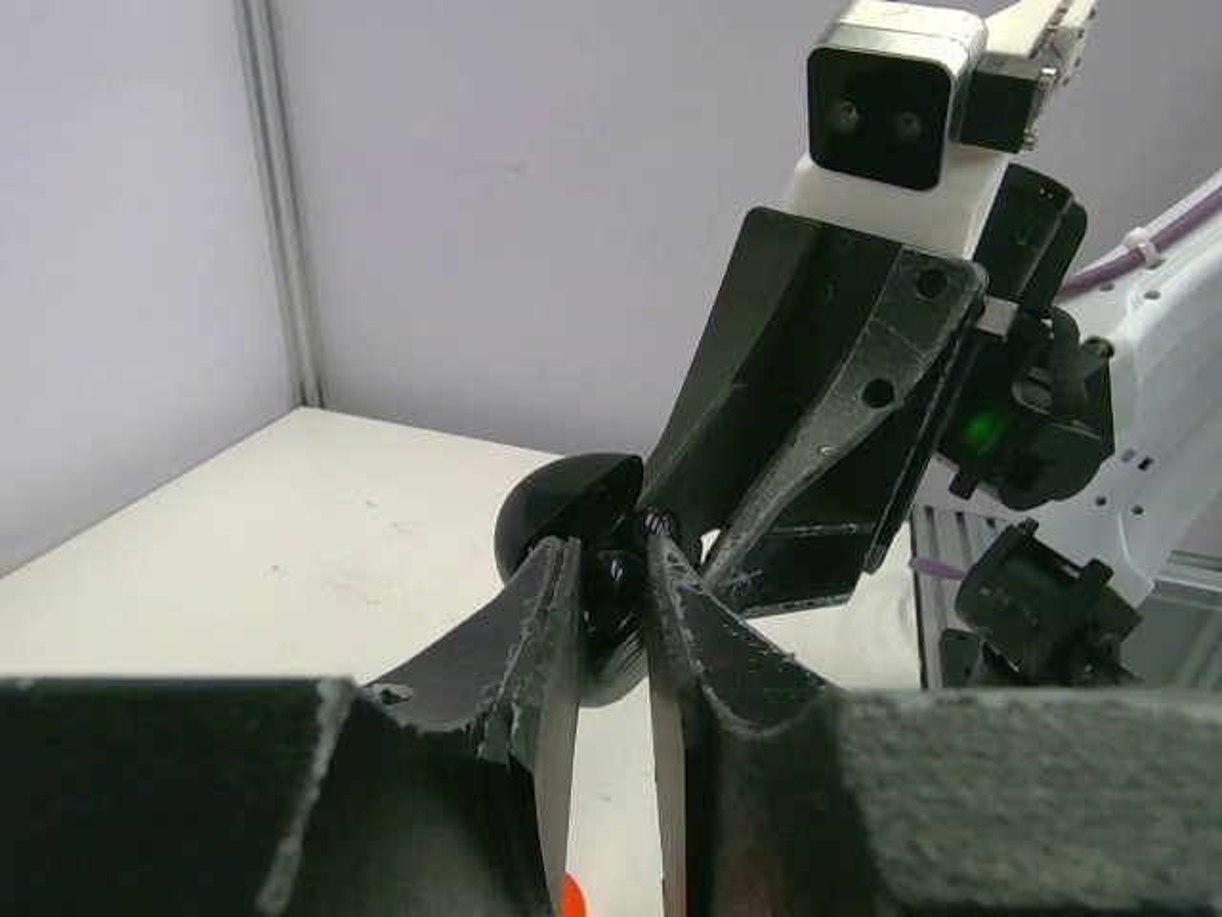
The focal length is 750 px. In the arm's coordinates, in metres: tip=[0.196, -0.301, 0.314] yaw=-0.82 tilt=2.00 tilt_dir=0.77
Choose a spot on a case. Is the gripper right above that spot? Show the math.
Case: at (569, 499)
Where the gripper would land: (607, 663)
Offset right in the image: about -0.010 m
Offset up in the image: about 0.013 m
Image right, in the arm's axes = (cos(yaw), sin(yaw)) = (cos(-0.82), sin(-0.82)) = (0.682, -0.731)
Image up, in the arm's axes = (-sin(yaw), cos(yaw)) = (0.731, 0.682)
Move = offset right * image right + offset up * image up = -0.010 * (0.682, -0.731) + 0.013 * (0.731, 0.682) = (0.003, 0.016) m
New position = tip + move = (0.196, -0.301) + (0.003, 0.016) = (0.199, -0.285) m
Length of the move = sqrt(0.003^2 + 0.016^2) = 0.016 m
Lined up (within 0.02 m)? 0.016 < 0.02, so yes
